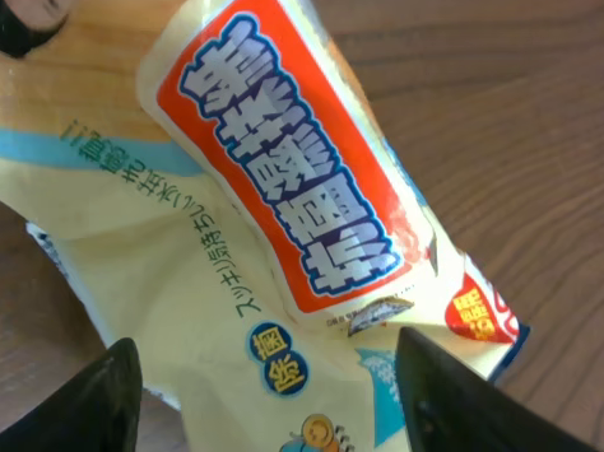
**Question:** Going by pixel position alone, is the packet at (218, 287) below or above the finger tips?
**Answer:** above

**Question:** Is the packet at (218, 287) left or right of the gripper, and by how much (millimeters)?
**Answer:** 11 to the left

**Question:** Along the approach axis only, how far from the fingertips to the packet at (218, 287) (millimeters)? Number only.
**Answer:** 27

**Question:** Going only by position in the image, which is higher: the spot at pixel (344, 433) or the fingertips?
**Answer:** the fingertips

